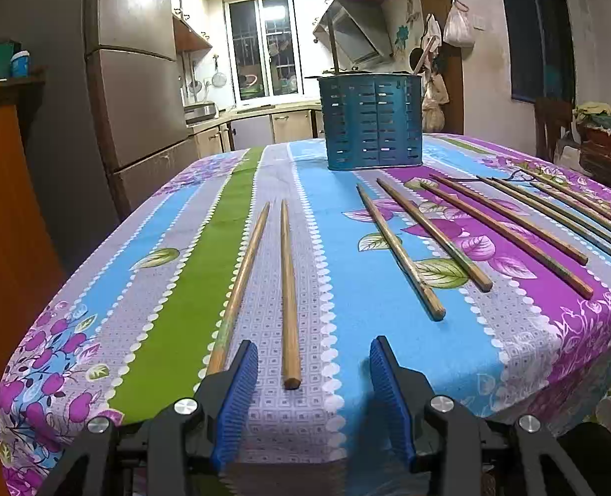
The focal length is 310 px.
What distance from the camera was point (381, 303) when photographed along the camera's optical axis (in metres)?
0.158

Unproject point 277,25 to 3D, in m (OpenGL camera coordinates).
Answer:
(-0.346, 2.611, -2.851)

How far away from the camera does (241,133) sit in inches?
112.51

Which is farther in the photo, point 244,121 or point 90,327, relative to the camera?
point 244,121

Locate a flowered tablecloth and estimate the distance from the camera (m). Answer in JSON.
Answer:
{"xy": [164, 304], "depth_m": 0.182}

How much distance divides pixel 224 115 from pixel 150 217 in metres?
2.959

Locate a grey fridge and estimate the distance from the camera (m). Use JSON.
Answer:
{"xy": [134, 85], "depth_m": 0.701}

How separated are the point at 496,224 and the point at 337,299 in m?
0.159

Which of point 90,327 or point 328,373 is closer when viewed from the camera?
point 328,373

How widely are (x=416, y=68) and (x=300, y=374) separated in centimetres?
170.2

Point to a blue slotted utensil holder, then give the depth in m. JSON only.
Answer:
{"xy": [371, 127], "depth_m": 0.399}

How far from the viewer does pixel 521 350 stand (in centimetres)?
11.0

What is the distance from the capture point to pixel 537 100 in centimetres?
129.2

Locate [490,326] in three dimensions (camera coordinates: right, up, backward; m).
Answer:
(0.093, -0.037, -0.129)

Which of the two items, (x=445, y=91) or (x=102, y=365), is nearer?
(x=102, y=365)

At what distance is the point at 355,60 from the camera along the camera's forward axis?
2400mm

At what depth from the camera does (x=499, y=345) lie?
0.383 feet

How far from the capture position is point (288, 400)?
0.360 feet

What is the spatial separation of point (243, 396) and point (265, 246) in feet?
0.501

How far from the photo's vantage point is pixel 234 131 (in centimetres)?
285.1
